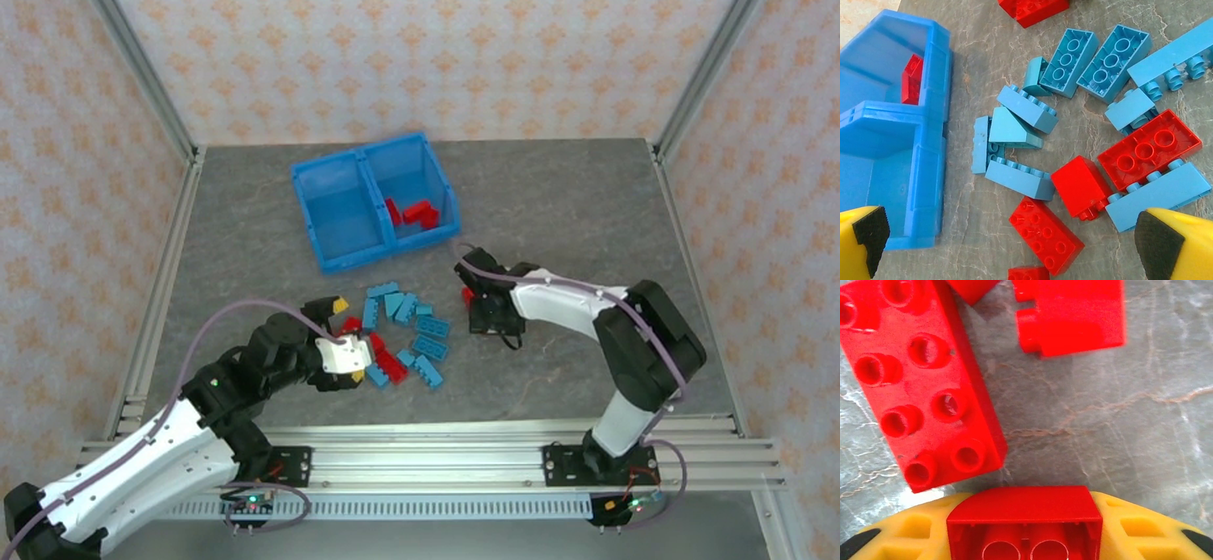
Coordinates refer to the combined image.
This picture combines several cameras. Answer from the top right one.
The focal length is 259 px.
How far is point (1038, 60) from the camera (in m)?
0.265
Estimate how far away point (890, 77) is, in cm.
50.5
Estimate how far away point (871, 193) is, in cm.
44.9
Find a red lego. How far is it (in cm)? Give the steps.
Pixel: (1046, 234)
Edges: (1017, 207), (1071, 263)
Span in the image = √((1071 - 1017)² + (263 - 207)²) = 78 px
Real span ≈ 6.5 cm
Depth = focal length × real span / span in the image = 259 × 6.5 / 78 = 21.6 cm
